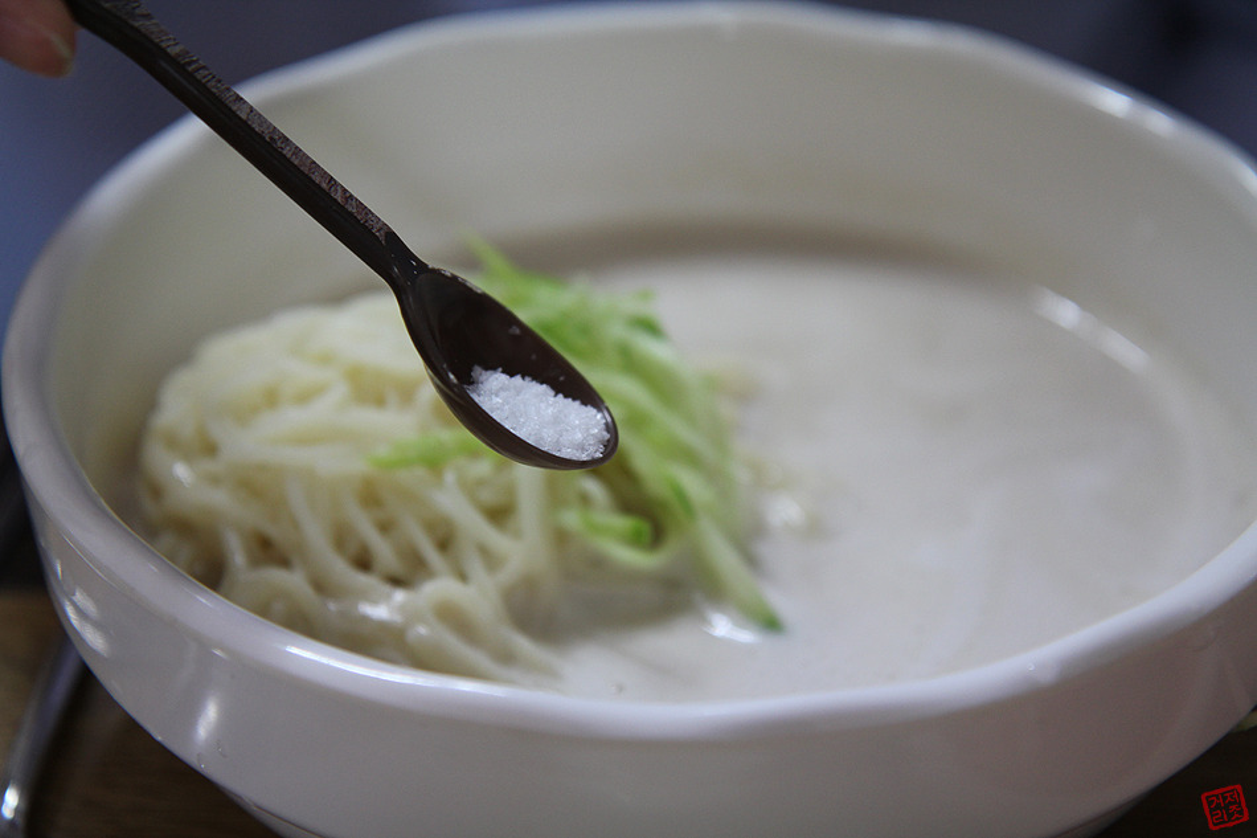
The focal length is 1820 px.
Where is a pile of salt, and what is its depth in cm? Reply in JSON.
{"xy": [540, 415], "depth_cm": 25.2}
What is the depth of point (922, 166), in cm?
36.1
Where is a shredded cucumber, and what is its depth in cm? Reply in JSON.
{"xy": [655, 437], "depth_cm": 29.4}
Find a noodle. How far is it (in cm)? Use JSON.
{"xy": [343, 511], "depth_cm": 27.8}
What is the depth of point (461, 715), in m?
0.213
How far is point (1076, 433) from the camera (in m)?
0.319
